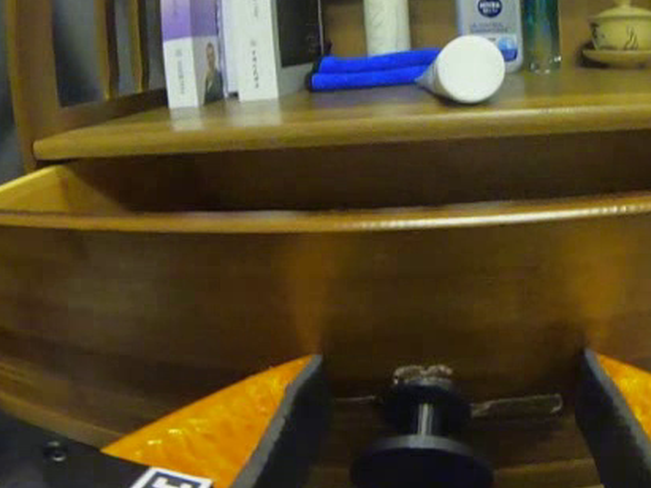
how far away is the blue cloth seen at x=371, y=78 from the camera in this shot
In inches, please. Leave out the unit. 16.2
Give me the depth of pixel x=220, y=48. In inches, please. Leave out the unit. 17.0
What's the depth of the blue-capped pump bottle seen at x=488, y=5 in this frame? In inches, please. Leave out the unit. 16.0
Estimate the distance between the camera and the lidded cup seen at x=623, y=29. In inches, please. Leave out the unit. 15.5
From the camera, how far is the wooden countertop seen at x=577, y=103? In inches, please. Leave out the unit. 9.2
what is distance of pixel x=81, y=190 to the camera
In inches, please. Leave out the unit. 12.7
